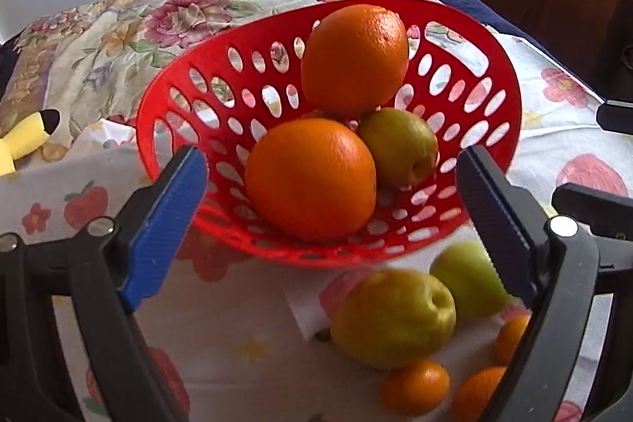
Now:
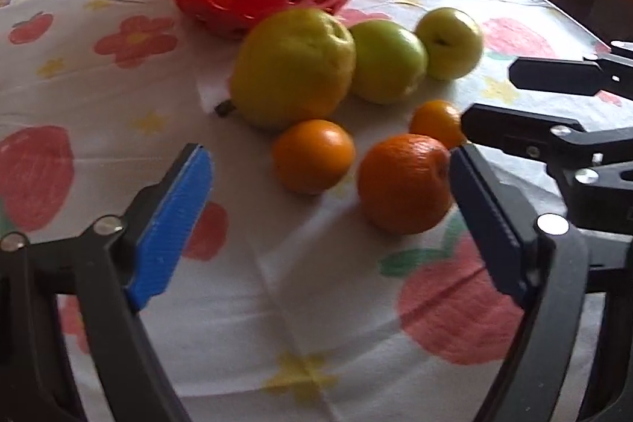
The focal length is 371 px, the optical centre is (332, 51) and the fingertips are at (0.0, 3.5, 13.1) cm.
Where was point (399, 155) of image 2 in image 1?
[487, 397]
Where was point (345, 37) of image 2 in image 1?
[446, 305]
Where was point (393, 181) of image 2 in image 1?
[482, 416]
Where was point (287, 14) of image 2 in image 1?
[393, 300]
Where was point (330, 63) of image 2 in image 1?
[435, 341]
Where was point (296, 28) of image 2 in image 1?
[403, 318]
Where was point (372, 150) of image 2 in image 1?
[465, 382]
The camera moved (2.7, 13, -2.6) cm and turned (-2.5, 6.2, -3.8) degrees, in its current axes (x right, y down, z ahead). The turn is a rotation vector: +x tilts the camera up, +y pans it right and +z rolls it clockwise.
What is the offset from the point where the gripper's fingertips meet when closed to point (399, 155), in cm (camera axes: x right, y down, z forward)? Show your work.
Same point in image 1: (487, 397)
Lens distortion: too large to triangulate
Depth by eye ≈ 14.7 cm
Right of the camera ≈ 2.8 cm
Down from the camera ≈ 4.3 cm
From the fingertips = (right, down, depth) - fingertips = (2.8, 4.3, 14.7) - (0.0, 3.5, 13.1) = (2.8, 0.8, 1.6) cm
Between the fingers? maybe
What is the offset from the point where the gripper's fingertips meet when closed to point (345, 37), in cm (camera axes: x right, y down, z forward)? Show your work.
Same point in image 1: (446, 305)
Lens distortion: too large to triangulate
Depth by eye ≈ 18.1 cm
Right of the camera = (x - centre x) × depth / focal length = (345 - 332) × 18.1 / 371 = 0.6 cm
Down from the camera = (y - centre y) × depth / focal length = (37 - 51) × 18.1 / 371 = -0.7 cm
From the fingertips = (right, down, depth) - fingertips = (0.6, -0.7, 18.1) - (0.0, 3.5, 13.1) = (0.6, -4.2, 5.0) cm
Between the fingers? no
